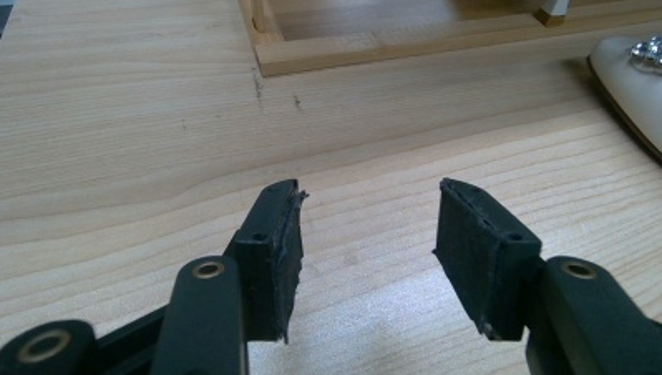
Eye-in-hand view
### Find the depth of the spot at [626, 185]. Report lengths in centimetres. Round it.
19

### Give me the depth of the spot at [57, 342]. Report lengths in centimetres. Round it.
5

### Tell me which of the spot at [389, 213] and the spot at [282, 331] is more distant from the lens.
spot at [389, 213]

